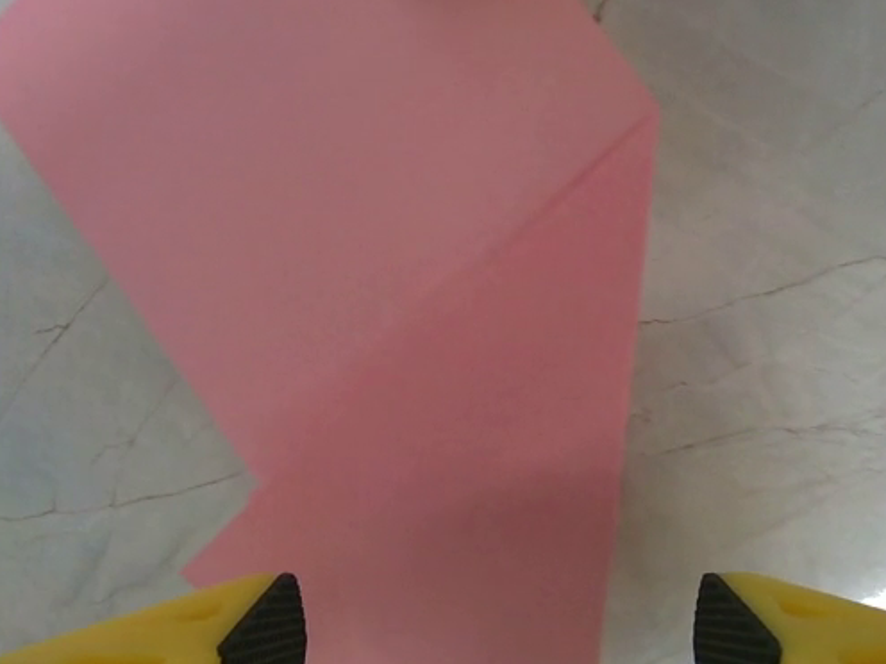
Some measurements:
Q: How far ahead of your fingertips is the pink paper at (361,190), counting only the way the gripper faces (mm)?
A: 70
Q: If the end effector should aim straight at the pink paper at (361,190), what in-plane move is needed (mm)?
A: 26 to the left / 39 up
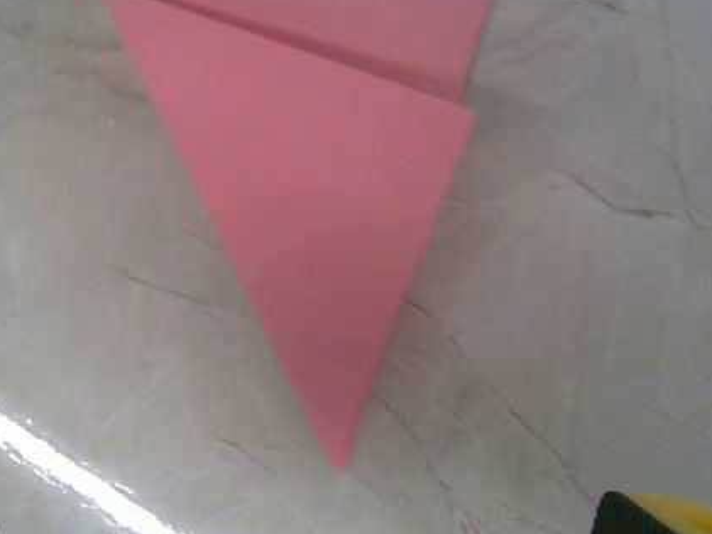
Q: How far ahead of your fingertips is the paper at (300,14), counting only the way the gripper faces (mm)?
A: 125
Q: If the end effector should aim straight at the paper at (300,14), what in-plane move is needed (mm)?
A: 3 to the right / 58 up
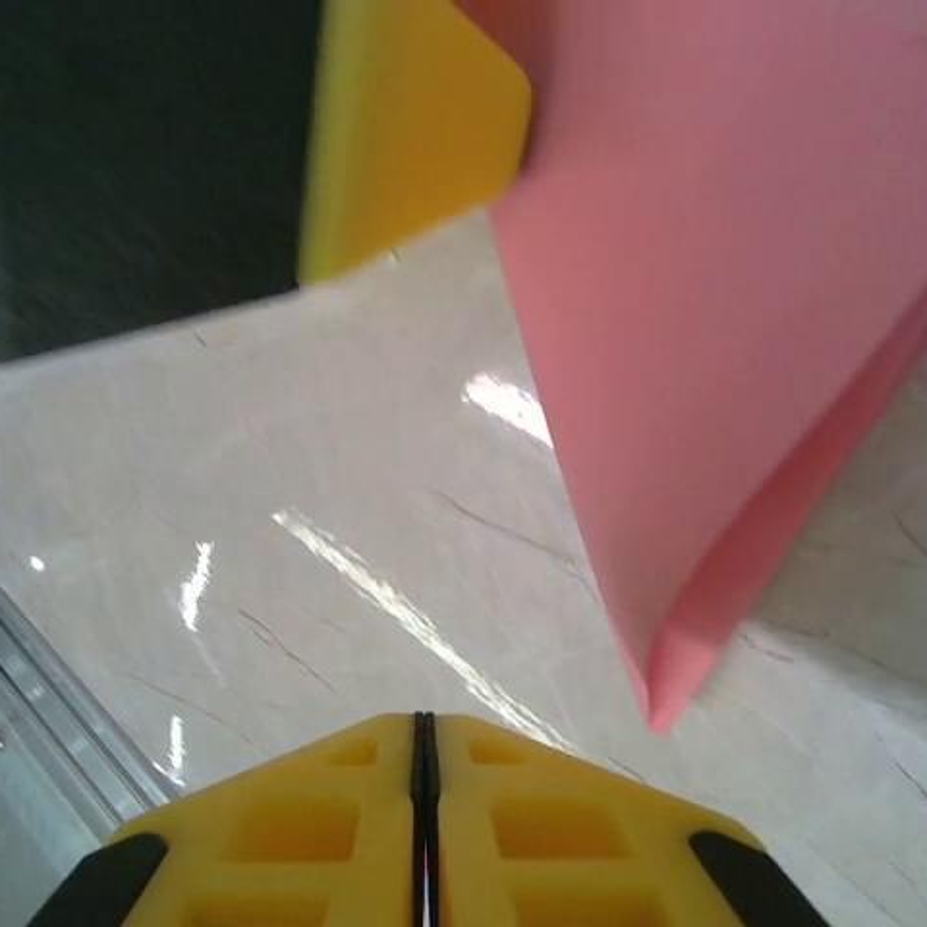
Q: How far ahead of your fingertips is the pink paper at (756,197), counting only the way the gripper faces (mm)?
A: 27
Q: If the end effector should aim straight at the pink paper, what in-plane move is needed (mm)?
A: 39 to the right / 62 up
